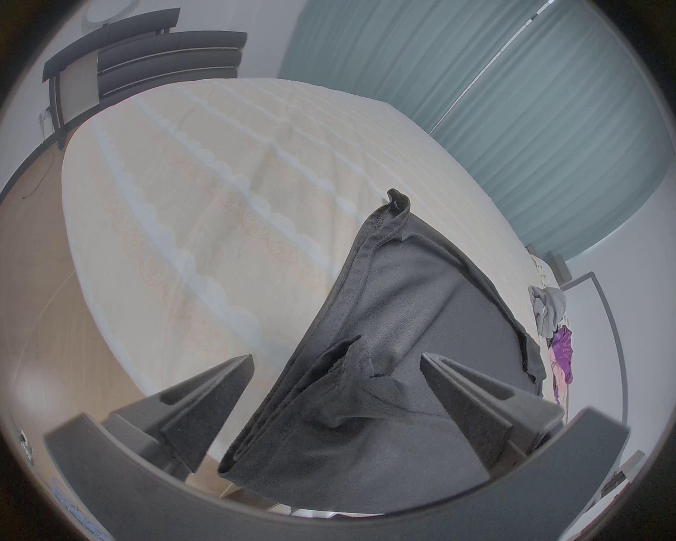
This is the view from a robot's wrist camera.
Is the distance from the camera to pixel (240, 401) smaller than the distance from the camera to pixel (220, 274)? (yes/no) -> Yes
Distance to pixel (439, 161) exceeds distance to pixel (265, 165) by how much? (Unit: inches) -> 15.6
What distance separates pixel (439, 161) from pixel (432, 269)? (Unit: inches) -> 23.7
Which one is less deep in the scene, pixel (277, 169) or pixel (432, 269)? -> pixel (277, 169)
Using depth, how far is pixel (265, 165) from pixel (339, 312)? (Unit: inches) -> 6.4
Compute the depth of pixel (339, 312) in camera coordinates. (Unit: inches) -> 5.2
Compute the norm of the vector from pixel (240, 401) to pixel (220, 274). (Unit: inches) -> 3.1
